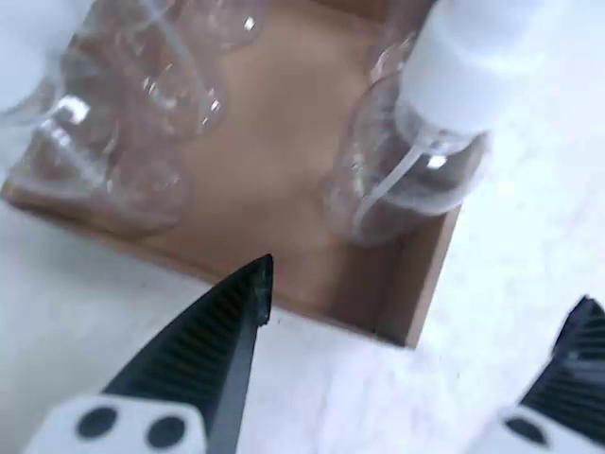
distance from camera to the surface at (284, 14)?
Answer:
Approx. 0.221 m
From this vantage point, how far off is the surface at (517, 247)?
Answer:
Approx. 0.207 m
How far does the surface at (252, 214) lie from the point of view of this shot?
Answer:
Approx. 0.202 m
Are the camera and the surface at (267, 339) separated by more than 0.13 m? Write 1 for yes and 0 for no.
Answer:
1
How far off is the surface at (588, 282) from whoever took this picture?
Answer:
Approx. 0.204 m
